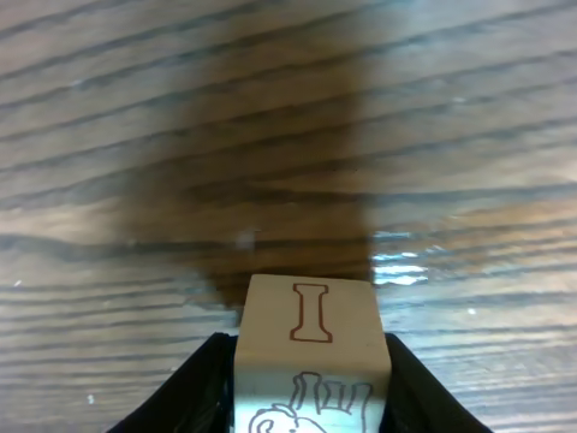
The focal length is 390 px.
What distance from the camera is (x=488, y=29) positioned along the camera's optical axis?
0.256 ft

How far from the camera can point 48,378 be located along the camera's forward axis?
0.118 metres

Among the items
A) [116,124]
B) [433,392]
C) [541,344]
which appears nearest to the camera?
[433,392]

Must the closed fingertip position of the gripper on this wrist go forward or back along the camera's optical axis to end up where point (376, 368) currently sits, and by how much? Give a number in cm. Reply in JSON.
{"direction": "back", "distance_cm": 2.0}

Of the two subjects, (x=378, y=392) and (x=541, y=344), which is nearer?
(x=378, y=392)

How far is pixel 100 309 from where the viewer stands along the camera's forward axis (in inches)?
4.24

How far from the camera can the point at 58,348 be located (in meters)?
0.114

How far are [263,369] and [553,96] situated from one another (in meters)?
0.083

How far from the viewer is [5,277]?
105mm

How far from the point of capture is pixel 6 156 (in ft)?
0.300

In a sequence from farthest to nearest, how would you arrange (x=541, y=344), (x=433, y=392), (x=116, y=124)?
(x=541, y=344) > (x=116, y=124) > (x=433, y=392)

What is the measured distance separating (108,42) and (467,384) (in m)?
0.130

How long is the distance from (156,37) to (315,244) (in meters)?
0.058

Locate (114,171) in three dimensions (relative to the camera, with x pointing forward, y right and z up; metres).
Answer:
(0.092, -0.041, 0.011)

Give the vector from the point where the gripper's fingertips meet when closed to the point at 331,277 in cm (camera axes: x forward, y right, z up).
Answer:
(0.6, 1.0, 1.8)

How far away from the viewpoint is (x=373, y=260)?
9.9cm

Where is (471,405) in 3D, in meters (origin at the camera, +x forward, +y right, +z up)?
(0.119, 0.057, -0.058)

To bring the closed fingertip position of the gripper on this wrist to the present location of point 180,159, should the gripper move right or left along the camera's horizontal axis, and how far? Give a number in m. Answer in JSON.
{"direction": "left", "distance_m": 0.025}

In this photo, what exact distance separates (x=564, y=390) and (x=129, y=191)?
136 millimetres

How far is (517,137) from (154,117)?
0.081m

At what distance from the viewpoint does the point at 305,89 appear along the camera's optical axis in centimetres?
8.4

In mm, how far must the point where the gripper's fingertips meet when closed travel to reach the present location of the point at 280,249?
26

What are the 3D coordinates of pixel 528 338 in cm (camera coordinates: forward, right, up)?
(10.8, 6.8, -3.4)

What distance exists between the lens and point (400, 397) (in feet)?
0.224

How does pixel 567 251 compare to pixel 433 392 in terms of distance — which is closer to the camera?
pixel 433 392
